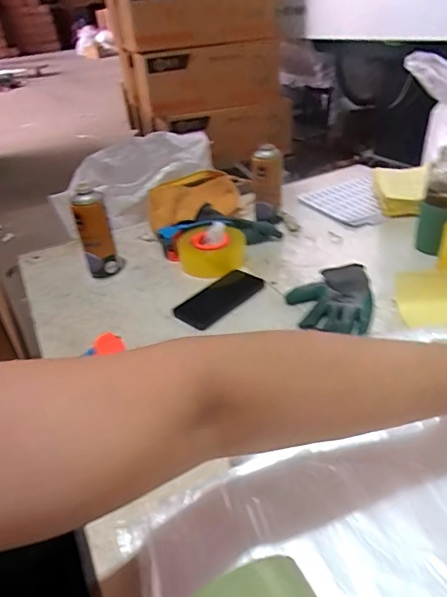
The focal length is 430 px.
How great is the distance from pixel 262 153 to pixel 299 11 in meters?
1.947

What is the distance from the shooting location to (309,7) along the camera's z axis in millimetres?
2287

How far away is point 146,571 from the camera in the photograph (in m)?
0.384

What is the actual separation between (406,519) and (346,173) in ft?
3.329

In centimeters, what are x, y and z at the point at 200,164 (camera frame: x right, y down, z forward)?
(-6.1, -34.8, 113.0)

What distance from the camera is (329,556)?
36.4 centimetres

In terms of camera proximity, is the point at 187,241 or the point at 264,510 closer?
the point at 264,510

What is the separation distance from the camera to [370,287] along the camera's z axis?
0.731 metres

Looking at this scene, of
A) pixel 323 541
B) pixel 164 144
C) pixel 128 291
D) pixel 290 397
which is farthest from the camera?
pixel 164 144

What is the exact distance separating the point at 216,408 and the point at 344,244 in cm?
72.1

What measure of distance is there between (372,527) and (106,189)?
0.900 metres

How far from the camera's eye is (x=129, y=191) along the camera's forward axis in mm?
1064

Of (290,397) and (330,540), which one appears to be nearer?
(290,397)

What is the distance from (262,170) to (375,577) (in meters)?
0.780

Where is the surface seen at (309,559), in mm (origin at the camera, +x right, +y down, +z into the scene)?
(72, 218, 364)

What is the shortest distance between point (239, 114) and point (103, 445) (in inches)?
99.64

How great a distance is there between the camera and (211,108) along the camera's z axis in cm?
244.6

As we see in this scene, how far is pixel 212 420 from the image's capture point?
25.3 centimetres

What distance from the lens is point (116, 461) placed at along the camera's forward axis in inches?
8.36

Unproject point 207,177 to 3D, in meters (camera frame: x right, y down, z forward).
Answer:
(-0.037, -0.286, 1.030)

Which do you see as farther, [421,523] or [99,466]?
[421,523]

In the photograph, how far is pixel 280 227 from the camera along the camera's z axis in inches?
38.39

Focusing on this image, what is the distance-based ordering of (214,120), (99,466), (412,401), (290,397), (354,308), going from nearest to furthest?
(99,466), (290,397), (412,401), (354,308), (214,120)
